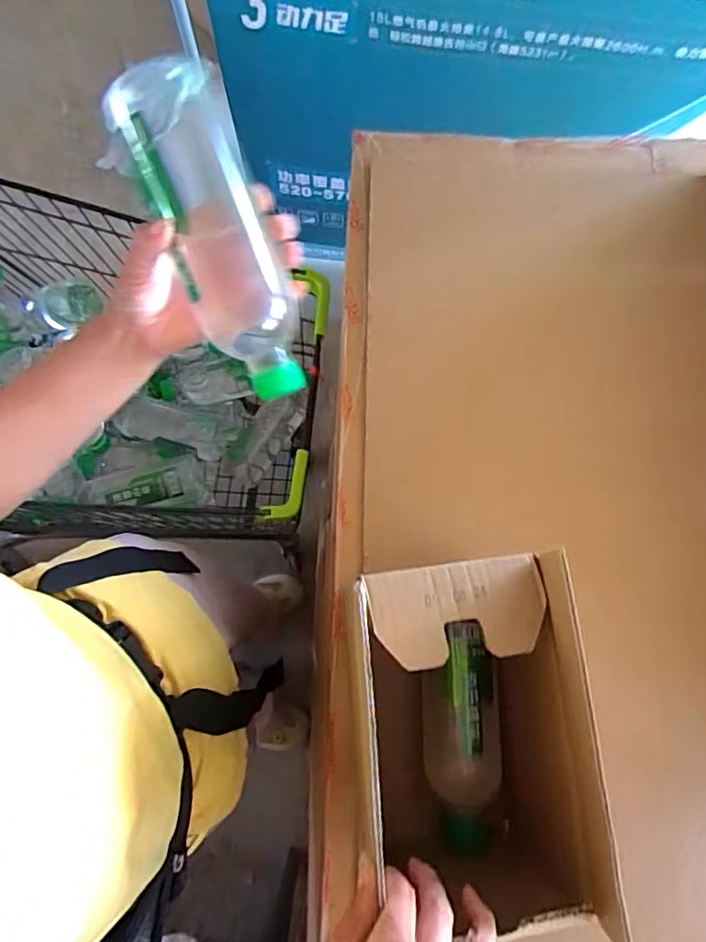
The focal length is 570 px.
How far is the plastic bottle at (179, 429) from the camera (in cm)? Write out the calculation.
Edge pixels: (112, 421), (239, 433)
Real span ≈ 19.1 cm
Span in the image = √((239 - 112)² + (433 - 421)²) = 128 px
Distance = focal length × real span / span in the image = 570 × 19.1 / 128 = 85.1 cm
